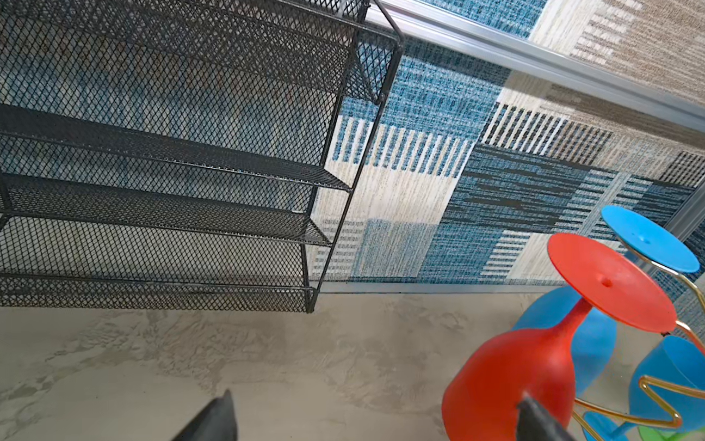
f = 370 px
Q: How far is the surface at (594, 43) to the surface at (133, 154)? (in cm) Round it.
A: ~56 centimetres.
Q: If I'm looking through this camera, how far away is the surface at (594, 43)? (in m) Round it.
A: ~0.47 metres.
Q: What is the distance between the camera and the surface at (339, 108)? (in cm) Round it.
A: ~43 centimetres.
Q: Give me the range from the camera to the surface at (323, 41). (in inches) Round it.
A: ~14 inches.
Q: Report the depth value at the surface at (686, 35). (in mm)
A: ~486 millimetres.
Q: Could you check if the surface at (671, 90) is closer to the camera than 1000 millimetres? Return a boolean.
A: True
